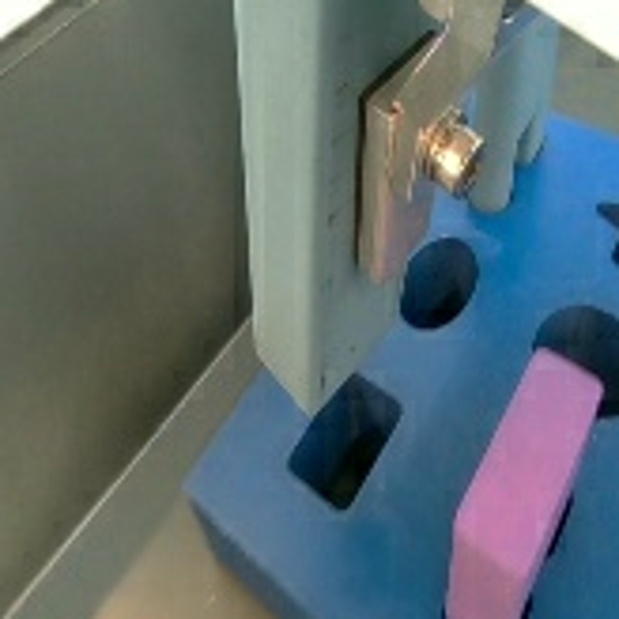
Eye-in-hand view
nearest to cam (the point at x=141, y=383|the point at x=43, y=171) ... The point at x=43, y=171.
further back: the point at x=205, y=96 or the point at x=473, y=371 ... The point at x=205, y=96.
closer one (the point at x=349, y=586, the point at x=118, y=586) ... The point at x=349, y=586.
the point at x=1, y=356 depth ... 10 in.
straight-line distance the point at x=205, y=96 to the point at x=43, y=171 ... 3 in.
